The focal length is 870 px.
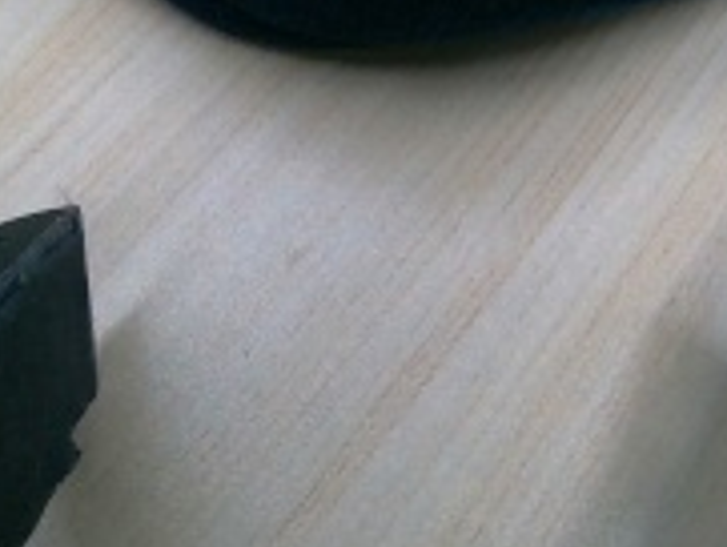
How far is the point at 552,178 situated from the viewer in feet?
0.396

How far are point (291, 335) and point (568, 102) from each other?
5.3cm

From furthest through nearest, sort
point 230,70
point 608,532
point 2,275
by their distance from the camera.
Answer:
1. point 230,70
2. point 608,532
3. point 2,275

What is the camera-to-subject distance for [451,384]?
10.9cm

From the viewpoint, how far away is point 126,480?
0.342ft

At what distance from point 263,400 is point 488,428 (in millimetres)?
27

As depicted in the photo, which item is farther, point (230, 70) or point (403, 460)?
point (230, 70)

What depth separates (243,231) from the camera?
4.59 inches

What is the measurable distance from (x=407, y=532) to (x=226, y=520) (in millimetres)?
21

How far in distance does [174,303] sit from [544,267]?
48mm

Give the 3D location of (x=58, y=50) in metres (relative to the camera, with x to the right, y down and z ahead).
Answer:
(-0.046, -0.033, 0.127)

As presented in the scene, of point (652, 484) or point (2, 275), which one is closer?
point (2, 275)

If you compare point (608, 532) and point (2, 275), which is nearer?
point (2, 275)

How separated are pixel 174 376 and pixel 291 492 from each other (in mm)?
20

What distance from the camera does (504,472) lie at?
0.105 meters

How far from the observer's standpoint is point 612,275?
0.115 meters

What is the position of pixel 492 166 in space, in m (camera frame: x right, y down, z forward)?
(0.018, -0.015, 0.121)

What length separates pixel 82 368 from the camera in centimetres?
8.7

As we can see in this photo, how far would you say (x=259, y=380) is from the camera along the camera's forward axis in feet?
0.358

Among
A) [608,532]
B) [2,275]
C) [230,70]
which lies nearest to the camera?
[2,275]

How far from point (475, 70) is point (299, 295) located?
0.143 ft

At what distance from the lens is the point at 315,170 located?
0.395 ft

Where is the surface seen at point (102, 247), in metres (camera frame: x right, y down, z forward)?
(-0.035, -0.004, 0.116)
